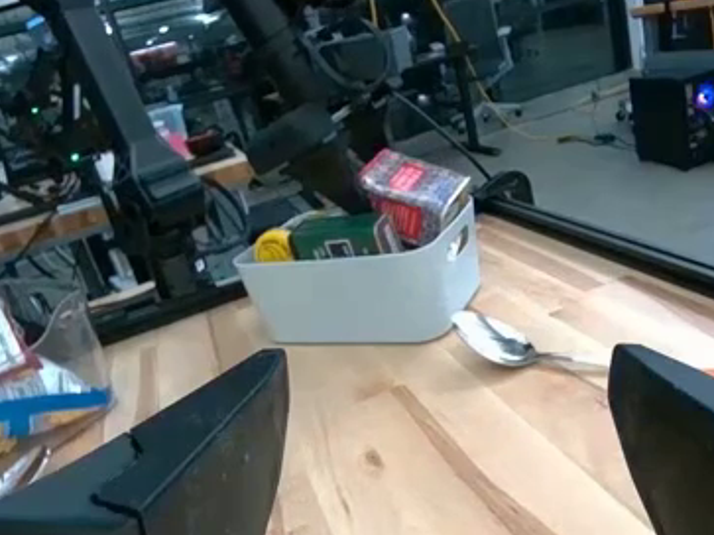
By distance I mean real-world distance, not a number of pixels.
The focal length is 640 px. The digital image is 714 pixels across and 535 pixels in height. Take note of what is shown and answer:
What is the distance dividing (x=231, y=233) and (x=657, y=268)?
19.50 inches

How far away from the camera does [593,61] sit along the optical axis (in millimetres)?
5094

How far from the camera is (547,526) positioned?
12.20 inches

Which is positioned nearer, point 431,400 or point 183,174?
point 431,400

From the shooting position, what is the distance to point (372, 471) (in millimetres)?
389

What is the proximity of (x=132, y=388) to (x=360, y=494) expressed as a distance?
30.0 centimetres

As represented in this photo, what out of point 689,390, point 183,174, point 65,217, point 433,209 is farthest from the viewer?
point 65,217

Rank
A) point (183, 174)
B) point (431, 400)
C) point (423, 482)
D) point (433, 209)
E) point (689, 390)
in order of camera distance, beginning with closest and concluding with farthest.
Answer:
point (689, 390), point (423, 482), point (431, 400), point (433, 209), point (183, 174)

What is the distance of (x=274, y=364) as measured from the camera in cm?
9.9

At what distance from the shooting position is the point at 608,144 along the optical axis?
429.4 cm

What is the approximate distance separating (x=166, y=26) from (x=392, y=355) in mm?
4177

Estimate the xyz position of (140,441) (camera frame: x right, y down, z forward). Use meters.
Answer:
(-0.024, 0.020, 0.074)

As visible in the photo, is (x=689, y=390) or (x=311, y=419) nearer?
(x=689, y=390)

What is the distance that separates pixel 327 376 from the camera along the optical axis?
51.6 centimetres

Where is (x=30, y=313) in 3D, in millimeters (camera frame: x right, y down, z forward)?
(-270, 39, 550)

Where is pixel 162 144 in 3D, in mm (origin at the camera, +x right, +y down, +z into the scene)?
(-198, -126, 672)

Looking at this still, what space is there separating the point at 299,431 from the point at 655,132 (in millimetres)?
3523

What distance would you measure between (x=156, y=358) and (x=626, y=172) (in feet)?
11.782

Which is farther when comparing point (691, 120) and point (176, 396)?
point (691, 120)

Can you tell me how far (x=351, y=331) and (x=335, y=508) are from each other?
7.81 inches

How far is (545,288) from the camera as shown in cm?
55.1

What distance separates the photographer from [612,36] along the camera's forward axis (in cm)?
504.4

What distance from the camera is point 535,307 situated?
0.525 metres
